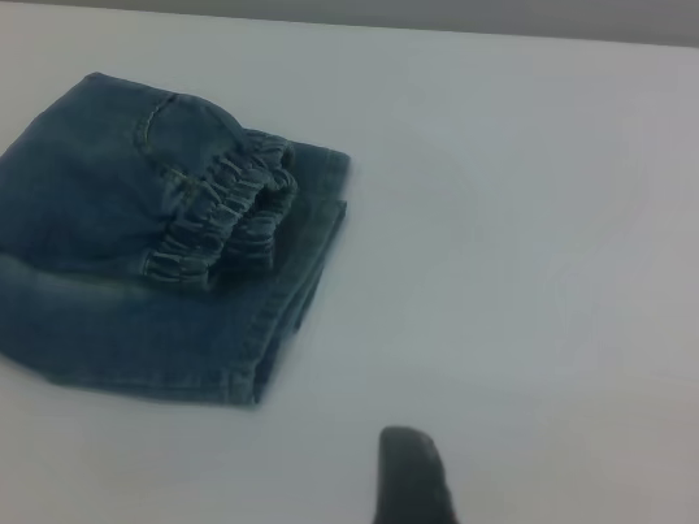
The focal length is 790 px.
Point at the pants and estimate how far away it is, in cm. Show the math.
Location: (114, 250)
Edge pixels: (71, 385), (183, 94)
Size in the image = √((183 − 71)² + (385 − 94)²) = 312 px
True size ≈ 22.2 cm
Distance from the camera = focal length × true size / size in the image = 790 × 22.2 / 312 = 56.2 cm
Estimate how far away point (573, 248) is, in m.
0.57
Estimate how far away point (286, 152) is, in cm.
58.1
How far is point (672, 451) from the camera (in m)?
0.47
